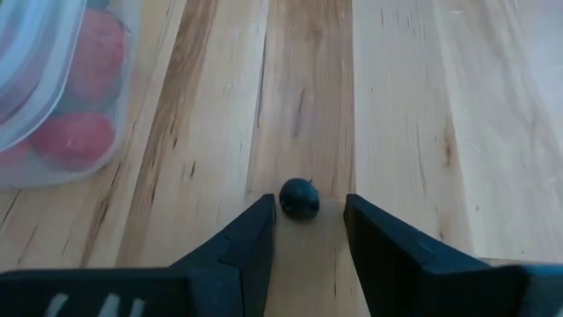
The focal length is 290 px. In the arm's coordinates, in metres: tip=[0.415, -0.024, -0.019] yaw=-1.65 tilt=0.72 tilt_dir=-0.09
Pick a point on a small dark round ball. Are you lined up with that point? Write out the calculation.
Small dark round ball: at (300, 198)
Spot straight below the gripper: (314, 209)
Error right in the image ≈ -0.005 m
Error up in the image ≈ 0.004 m
Image right, in the arm's axes = (cos(yaw), sin(yaw)) = (cos(-1.65), sin(-1.65)) = (-0.079, -0.997)
Image up, in the arm's axes = (-sin(yaw), cos(yaw)) = (0.997, -0.079)
Move = error right * image right + error up * image up = -0.005 * (-0.079, -0.997) + 0.004 * (0.997, -0.079) = (0.004, 0.005) m
New position = tip + move = (0.415, -0.024) + (0.004, 0.005) = (0.419, -0.019) m
Distance to move = sqrt(0.004^2 + 0.005^2) = 0.006 m
Lined up (within 0.02 m)? 0.006 < 0.02, so yes
